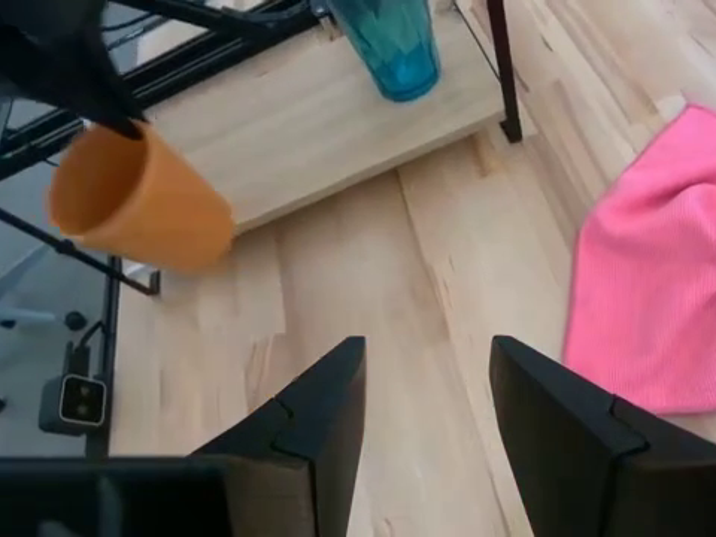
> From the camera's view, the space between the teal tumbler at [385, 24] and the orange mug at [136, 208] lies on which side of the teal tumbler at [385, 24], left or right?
Left
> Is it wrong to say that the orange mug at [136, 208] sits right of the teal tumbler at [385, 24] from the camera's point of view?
Yes
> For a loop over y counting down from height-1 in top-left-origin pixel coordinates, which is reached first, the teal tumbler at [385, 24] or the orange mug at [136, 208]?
The orange mug
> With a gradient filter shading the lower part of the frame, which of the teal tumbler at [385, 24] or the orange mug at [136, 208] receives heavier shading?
The orange mug
